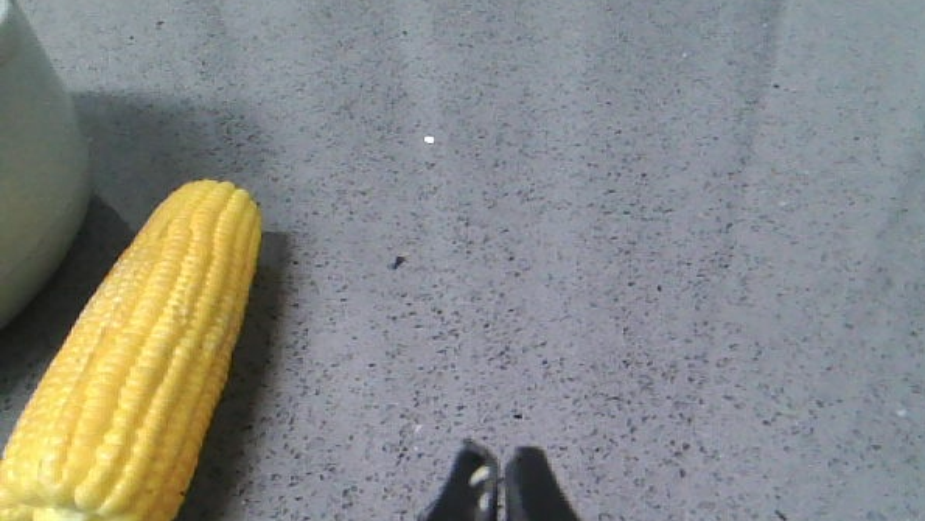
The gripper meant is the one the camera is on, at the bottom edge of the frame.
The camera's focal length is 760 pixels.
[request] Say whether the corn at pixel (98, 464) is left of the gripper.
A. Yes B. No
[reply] A
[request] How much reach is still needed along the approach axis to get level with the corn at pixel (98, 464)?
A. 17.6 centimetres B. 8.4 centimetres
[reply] B
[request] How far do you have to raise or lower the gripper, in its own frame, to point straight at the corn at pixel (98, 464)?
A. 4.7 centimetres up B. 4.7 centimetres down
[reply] B
